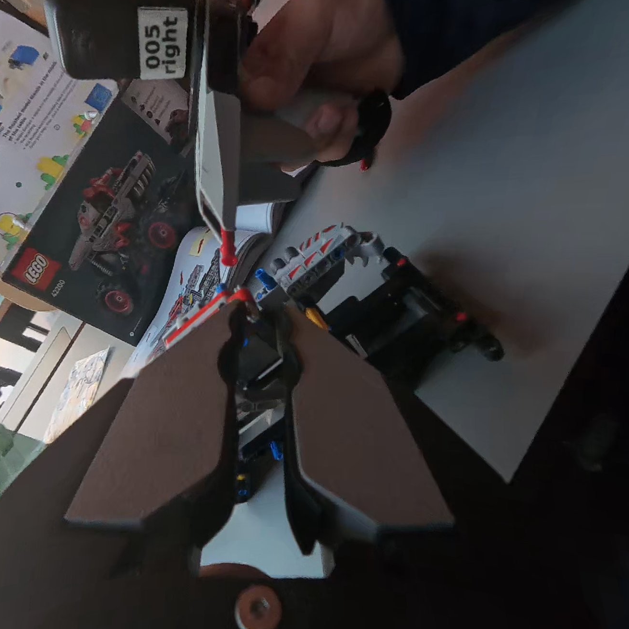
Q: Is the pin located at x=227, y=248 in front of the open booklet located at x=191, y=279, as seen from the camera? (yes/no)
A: yes
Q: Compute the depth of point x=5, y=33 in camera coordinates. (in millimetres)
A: 451mm.
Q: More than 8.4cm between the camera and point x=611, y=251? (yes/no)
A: yes
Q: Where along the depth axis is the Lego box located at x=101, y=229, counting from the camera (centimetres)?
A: Depth: 35.9cm.
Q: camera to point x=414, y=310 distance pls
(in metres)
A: Depth: 0.181m.
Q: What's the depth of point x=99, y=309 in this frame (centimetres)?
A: About 36.7cm from the camera.
